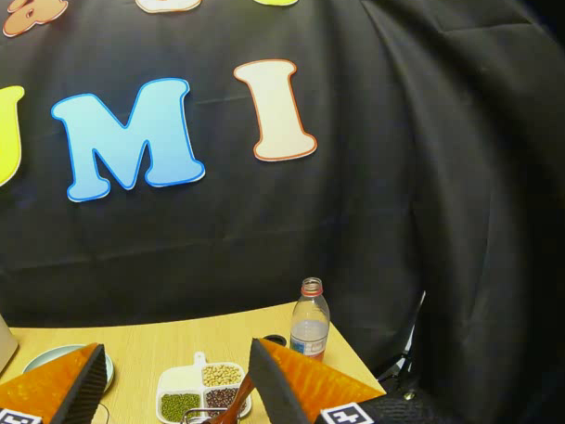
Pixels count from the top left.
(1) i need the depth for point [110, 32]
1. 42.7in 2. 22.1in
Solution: 2. 22.1in
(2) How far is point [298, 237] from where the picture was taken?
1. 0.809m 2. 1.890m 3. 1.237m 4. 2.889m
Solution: 1. 0.809m
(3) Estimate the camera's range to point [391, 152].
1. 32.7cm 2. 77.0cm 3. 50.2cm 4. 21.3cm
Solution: 2. 77.0cm
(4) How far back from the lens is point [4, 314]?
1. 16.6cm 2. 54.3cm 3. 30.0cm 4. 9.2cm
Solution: 2. 54.3cm
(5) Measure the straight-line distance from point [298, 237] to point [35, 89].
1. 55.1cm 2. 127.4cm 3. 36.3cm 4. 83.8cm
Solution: 4. 83.8cm
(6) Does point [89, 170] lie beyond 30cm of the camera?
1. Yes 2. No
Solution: 1. Yes
